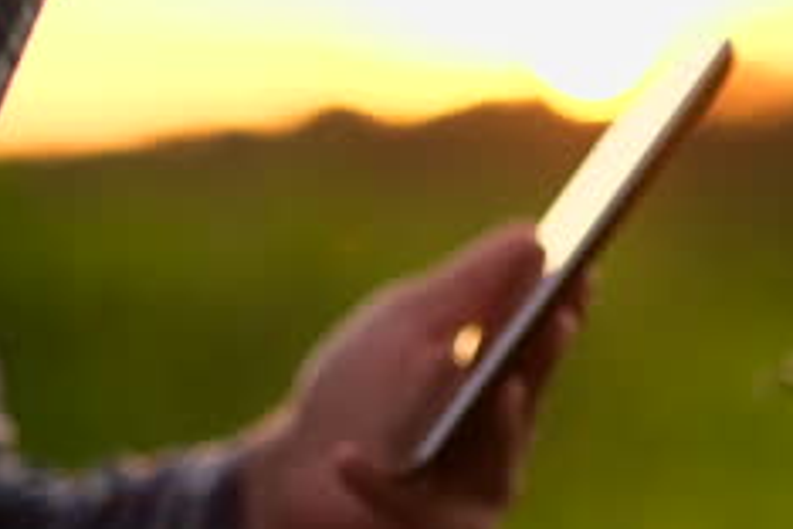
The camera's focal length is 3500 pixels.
### So how long's the tablet? Answer in a sentence.
That's around 19 centimeters.

### i need the depth for the tablet
Tell me briefly.
130 centimeters, roughly.

